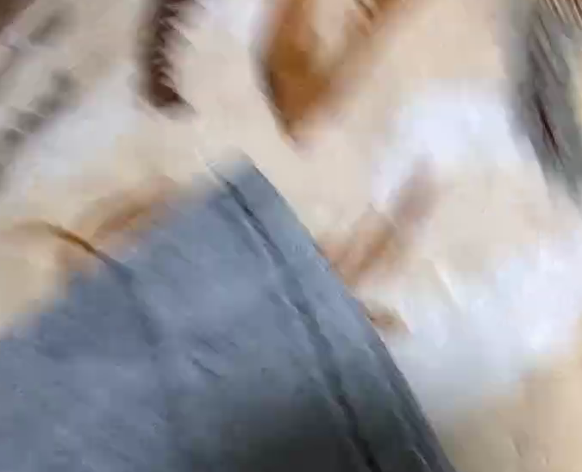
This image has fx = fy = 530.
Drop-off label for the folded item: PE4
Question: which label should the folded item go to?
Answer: It should go to PE4.

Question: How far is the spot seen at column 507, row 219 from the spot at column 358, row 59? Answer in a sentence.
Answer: I get 10.7 cm.

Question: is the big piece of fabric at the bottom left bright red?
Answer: No, it's blue-grey.

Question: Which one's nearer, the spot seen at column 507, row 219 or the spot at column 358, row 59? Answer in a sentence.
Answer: The nearer one is the spot seen at column 507, row 219.

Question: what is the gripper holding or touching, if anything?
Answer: Can't tell, no gripper fingers are clearly visible

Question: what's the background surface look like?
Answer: Blurry cream surface with brown, white and grey patterning

